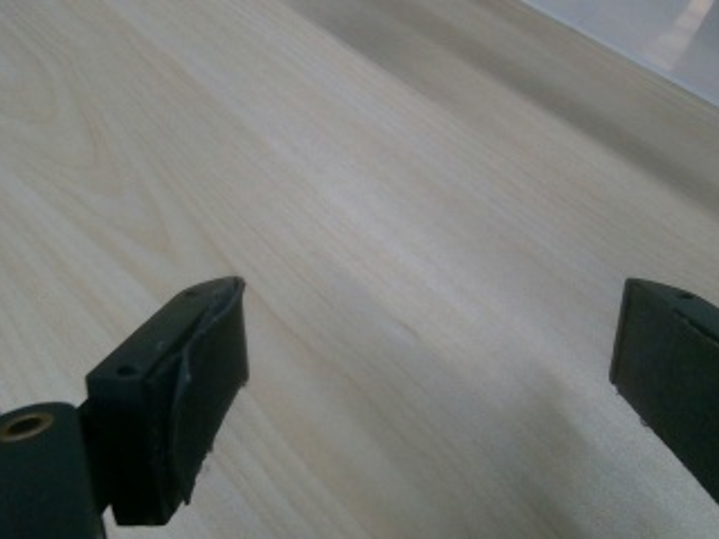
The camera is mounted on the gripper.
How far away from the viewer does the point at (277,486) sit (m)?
0.122m
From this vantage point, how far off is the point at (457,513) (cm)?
11.4cm
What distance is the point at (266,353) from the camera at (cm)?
13.6cm
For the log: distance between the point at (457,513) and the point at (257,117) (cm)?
13.7cm
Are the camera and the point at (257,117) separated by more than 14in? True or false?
false
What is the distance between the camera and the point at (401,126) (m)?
0.161m
